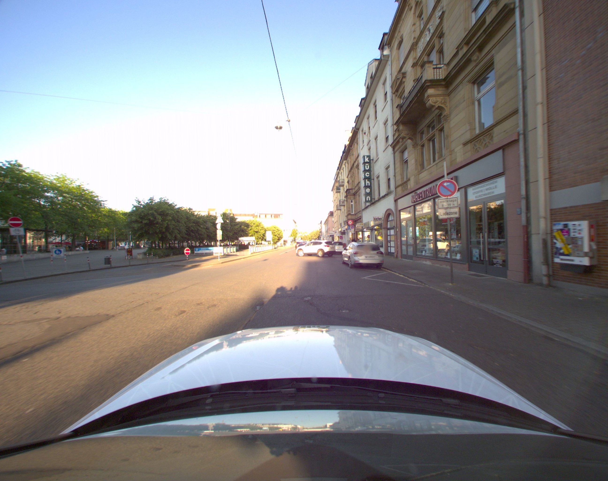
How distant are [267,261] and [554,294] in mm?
16188

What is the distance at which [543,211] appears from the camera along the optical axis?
6391 mm

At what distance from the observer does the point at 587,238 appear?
5.29 metres

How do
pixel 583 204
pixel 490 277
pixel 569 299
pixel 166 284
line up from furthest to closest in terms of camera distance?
pixel 166 284
pixel 490 277
pixel 583 204
pixel 569 299

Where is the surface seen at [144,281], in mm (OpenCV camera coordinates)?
(-7040, 1804, 9764)

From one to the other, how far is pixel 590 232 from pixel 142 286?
13343 mm

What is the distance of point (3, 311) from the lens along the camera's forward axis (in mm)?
5734

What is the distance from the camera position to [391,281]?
8419 millimetres

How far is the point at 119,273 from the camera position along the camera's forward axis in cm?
1448

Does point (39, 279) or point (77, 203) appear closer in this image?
point (39, 279)

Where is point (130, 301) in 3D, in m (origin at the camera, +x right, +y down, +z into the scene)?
(-4.81, 1.67, 6.15)

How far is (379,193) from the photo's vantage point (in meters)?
22.6

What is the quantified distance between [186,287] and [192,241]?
34304 millimetres

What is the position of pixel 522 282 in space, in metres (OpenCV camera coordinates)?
(6.55, 1.31, 6.94)

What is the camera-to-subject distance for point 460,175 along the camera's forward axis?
989cm

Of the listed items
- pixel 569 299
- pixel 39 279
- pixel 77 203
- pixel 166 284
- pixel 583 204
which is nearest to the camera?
pixel 569 299

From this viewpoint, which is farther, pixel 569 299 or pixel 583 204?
pixel 583 204

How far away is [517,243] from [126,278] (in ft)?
54.1

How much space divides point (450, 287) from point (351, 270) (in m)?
5.01

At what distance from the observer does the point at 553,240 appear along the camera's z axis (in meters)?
5.92

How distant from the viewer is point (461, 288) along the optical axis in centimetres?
677

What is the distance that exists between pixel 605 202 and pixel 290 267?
37.8 feet

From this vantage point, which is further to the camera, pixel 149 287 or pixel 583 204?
pixel 149 287
